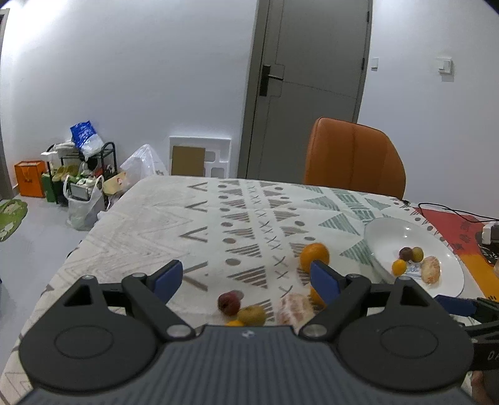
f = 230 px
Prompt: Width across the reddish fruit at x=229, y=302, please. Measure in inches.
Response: 0.9 inches

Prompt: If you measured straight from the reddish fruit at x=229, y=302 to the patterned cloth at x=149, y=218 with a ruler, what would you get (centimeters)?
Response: 21.2 centimeters

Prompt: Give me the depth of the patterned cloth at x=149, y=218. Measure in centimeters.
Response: 35.5 centimeters

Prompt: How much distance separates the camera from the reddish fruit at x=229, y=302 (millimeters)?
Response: 219 millimeters

